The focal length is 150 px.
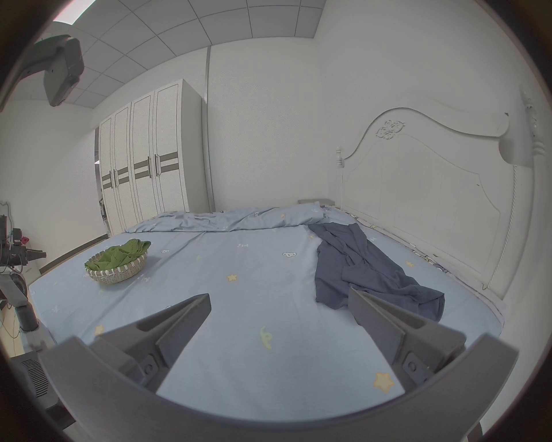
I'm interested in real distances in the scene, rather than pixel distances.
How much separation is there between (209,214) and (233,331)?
1102 mm

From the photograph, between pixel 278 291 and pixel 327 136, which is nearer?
pixel 278 291

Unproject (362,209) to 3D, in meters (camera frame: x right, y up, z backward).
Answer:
(0.619, 0.087, -0.967)

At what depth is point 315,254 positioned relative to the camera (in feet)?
1.822

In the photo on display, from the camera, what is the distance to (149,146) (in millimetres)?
1240

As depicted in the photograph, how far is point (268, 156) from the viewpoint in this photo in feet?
5.838

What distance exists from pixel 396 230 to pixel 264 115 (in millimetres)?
1869

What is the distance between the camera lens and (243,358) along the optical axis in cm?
20.3

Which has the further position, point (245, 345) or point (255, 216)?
point (255, 216)

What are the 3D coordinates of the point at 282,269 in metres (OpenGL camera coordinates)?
(0.025, -0.157, -0.477)

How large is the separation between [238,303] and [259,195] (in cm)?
167.3

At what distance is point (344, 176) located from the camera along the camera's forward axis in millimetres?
1193

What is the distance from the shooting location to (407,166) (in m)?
0.511

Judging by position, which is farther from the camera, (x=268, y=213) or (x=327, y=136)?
(x=327, y=136)

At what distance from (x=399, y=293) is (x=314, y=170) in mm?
1767

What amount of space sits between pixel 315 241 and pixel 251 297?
0.411m

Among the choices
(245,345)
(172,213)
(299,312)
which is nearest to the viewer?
(245,345)

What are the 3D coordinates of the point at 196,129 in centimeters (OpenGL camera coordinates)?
(-96.7, 112.8, -152.0)

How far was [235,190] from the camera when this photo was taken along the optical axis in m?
1.906

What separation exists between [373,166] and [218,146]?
5.779ft

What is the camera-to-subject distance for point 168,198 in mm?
1414

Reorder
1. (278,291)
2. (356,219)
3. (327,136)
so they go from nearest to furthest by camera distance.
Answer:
1. (278,291)
2. (356,219)
3. (327,136)

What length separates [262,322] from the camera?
28.4 cm
